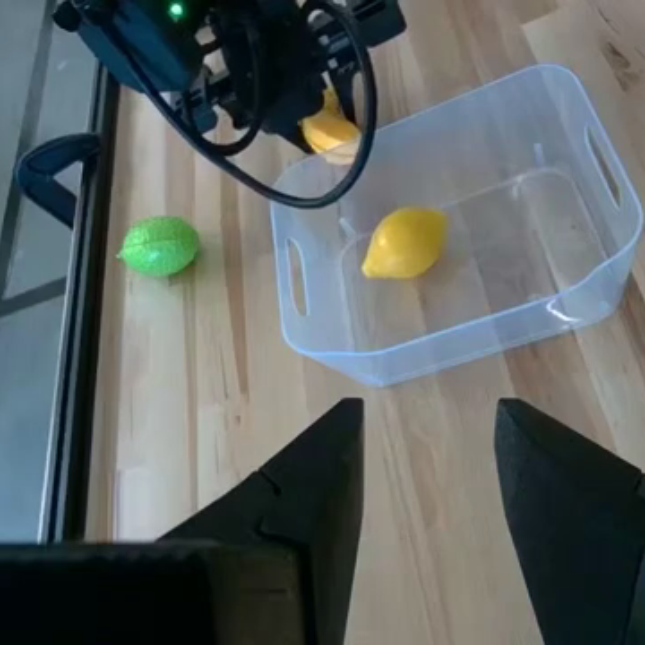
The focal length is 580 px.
lateral delta fingertips to the green fruit at pixel <162, 240>
Report lengths in cm. No need to be exact. Tell me briefly.
Answer: About 19 cm to the left.
remaining TCP advance to the yellow lemon at pixel <409, 235> in cm? No need to be exact. Tell me briefly.
Answer: Approx. 28 cm.
if the hand moves 80 cm straight ahead, does it still fall short of the green fruit at pixel <162, 240>
Answer: no
